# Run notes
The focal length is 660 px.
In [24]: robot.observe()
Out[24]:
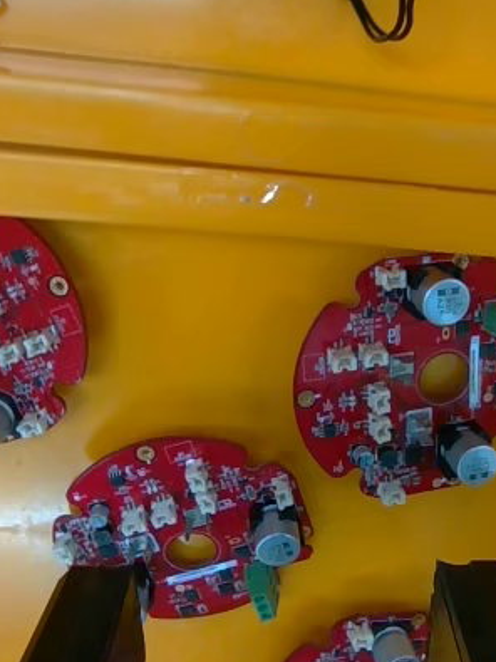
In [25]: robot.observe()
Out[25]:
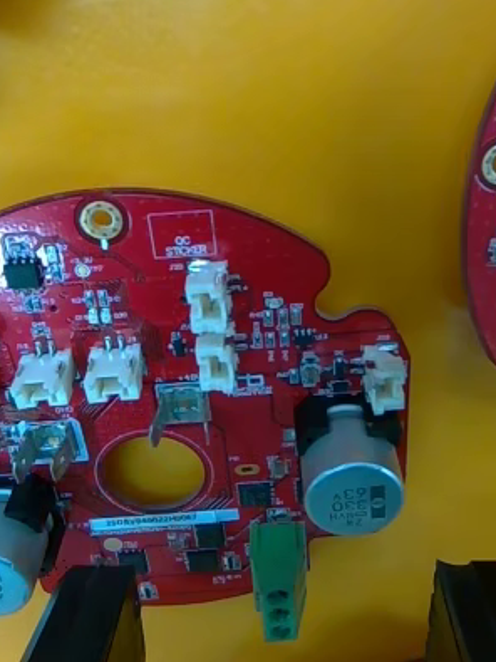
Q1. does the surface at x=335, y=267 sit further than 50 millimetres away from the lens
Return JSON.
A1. {"answer": true}

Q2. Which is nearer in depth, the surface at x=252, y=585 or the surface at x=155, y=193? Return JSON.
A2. {"answer": "surface at x=155, y=193"}

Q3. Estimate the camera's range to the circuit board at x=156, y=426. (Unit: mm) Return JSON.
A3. {"answer_mm": 109}

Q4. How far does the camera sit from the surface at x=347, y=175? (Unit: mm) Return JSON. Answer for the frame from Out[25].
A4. {"answer_mm": 106}

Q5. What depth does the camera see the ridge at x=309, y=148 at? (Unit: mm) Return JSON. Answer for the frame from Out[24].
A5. {"answer_mm": 147}

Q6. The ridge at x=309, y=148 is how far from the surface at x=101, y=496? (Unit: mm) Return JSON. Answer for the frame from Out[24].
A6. {"answer_mm": 152}

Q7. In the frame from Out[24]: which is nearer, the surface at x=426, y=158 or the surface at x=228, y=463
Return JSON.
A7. {"answer": "surface at x=426, y=158"}

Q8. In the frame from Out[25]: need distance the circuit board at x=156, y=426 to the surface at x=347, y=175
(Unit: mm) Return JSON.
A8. {"answer_mm": 51}

